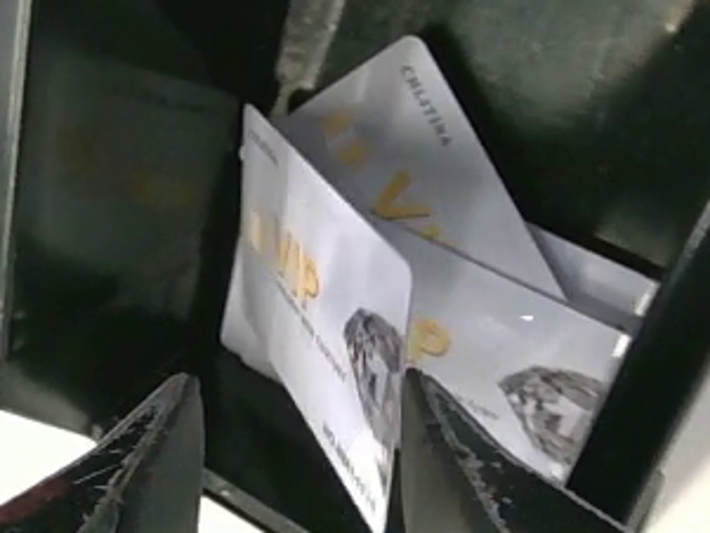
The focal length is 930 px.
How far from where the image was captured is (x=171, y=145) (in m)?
0.19

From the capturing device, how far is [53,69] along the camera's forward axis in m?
0.15

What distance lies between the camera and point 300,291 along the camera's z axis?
7.51 inches

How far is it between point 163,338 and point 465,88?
0.305 ft

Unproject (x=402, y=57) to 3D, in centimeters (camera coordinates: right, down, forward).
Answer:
(0.9, -4.2, 18.5)

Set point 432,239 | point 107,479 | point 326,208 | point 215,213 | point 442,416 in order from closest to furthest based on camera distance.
1. point 107,479
2. point 442,416
3. point 326,208
4. point 432,239
5. point 215,213

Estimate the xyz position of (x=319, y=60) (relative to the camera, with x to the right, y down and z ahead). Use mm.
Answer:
(-8, -45, 201)

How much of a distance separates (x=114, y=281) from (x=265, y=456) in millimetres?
54

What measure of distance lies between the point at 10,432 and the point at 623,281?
0.21 m

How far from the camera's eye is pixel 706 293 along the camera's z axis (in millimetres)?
108

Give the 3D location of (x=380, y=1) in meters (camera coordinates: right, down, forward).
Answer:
(0.005, -0.055, 0.191)

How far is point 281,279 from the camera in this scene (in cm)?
20.0

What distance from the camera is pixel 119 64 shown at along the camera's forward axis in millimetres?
163

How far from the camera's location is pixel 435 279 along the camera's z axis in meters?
0.20

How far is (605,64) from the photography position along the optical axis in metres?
0.17

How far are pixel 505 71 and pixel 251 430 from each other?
3.95 inches

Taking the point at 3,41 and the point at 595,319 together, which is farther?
the point at 595,319

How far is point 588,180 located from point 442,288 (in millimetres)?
38

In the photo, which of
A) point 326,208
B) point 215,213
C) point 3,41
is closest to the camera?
point 3,41

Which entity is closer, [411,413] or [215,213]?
[411,413]

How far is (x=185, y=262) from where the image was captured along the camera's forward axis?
216 mm

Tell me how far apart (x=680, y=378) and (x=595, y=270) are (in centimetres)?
7.2

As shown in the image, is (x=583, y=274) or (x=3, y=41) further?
(x=583, y=274)
